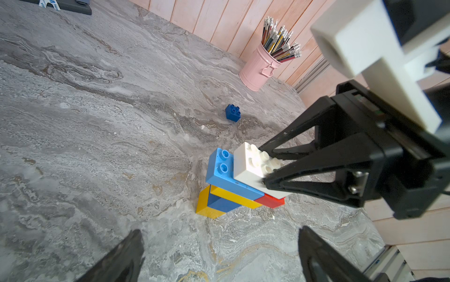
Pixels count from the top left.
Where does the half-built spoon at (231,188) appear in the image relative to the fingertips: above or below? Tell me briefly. The half-built spoon at (231,188) appears above the fingertips in the image.
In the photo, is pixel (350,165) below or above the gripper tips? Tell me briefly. In the photo, pixel (350,165) is above the gripper tips.
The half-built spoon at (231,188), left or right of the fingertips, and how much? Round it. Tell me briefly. It's 0.01 m right.
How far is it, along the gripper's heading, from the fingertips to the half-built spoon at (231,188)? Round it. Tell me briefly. Roughly 0.06 m.
